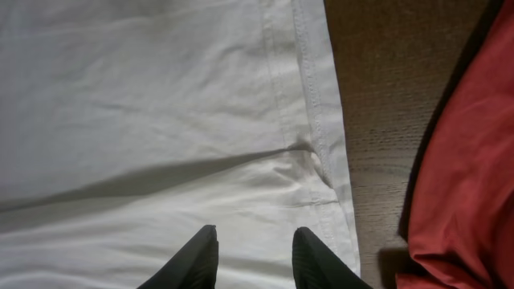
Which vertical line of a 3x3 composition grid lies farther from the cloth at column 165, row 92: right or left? right
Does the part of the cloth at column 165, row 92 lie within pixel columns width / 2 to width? no
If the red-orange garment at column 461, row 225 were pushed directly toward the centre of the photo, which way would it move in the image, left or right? left
